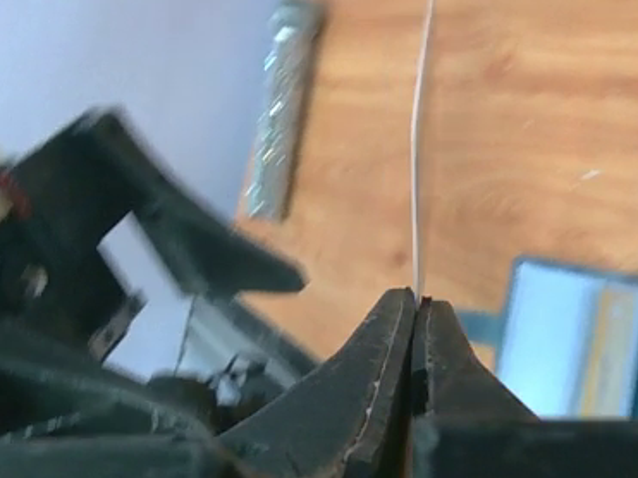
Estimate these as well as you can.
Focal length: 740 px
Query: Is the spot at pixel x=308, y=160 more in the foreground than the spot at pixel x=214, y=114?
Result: yes
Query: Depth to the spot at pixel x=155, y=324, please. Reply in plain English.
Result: It's about 37.5 inches away.
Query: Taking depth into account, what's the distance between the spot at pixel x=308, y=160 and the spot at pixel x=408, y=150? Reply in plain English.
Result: approx 6.8 inches
